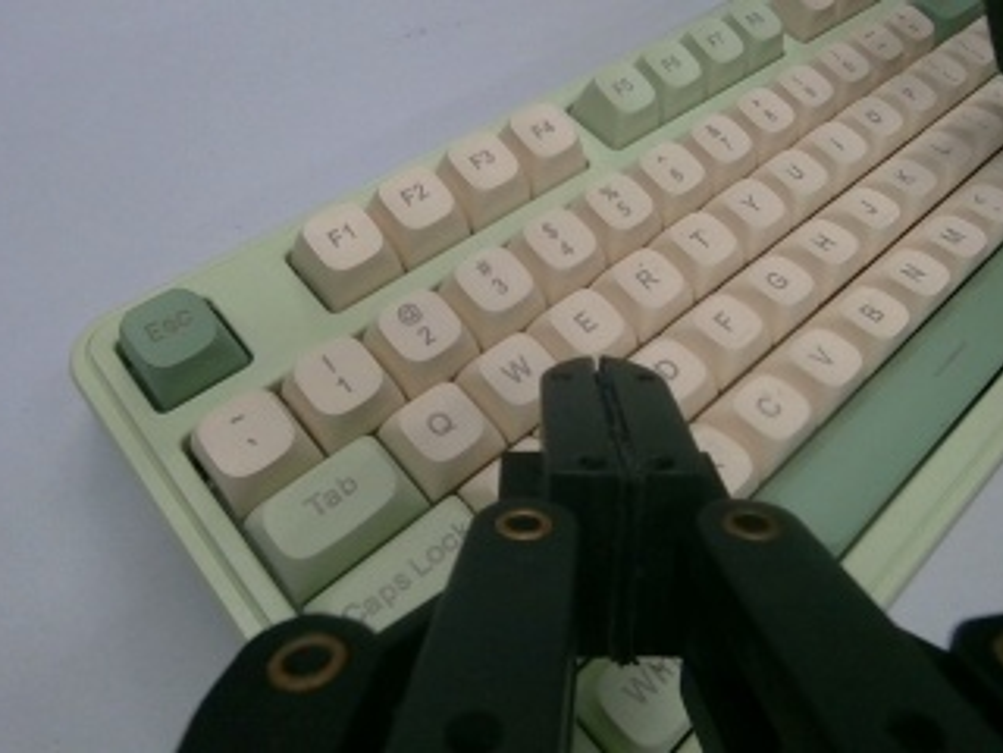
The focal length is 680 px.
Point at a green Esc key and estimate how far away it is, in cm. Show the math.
Position in the image: (180, 346)
Edges: (150, 298), (204, 387)
Size in the image = sqrt((204 - 150)^2 + (387 - 298)^2) = 104 px
Real size ≈ 1.9 cm
Distance from the camera = focal length * real size / size in the image = 680 * 1.9 / 104 = 12.4 cm
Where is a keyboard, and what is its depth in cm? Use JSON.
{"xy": [847, 227], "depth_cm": 16.6}
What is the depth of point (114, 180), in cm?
20.2
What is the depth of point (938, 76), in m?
0.20
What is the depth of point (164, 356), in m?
0.12
